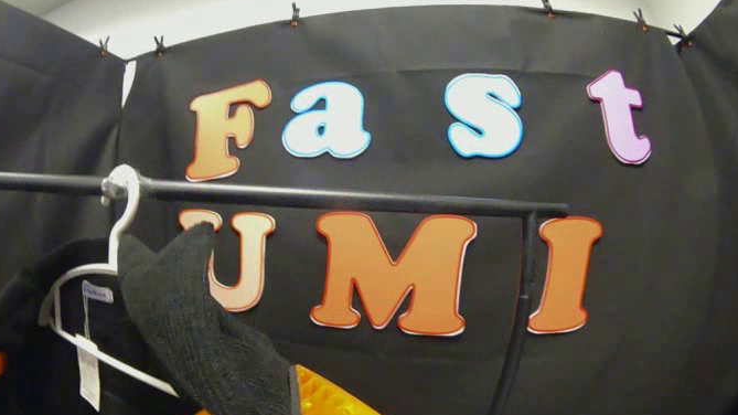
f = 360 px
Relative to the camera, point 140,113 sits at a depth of 107.8 cm.
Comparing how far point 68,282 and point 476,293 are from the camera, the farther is point 476,293.
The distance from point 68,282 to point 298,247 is 62.0 cm.
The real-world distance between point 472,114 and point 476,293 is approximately 48.7 cm.
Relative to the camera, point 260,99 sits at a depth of 98.0 cm.
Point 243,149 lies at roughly 95.1 cm from the camera.
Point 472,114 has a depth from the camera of 85.0 cm.
